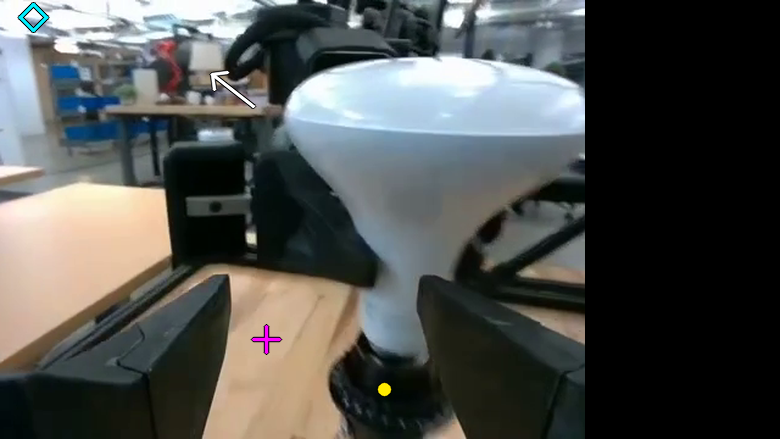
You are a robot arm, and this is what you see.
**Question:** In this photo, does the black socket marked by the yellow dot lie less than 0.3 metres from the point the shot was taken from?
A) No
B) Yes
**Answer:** B) Yes

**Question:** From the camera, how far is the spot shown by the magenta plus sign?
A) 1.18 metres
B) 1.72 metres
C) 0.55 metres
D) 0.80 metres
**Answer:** C) 0.55 metres

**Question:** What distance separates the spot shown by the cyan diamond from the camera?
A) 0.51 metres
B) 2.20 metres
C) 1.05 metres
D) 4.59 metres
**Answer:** D) 4.59 metres

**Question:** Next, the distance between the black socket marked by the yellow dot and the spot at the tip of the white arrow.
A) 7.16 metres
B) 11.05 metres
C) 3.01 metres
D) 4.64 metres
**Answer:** C) 3.01 metres

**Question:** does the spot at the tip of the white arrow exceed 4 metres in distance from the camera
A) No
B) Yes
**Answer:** A) No

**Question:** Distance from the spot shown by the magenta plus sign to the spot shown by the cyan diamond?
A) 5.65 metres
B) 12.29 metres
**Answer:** A) 5.65 metres

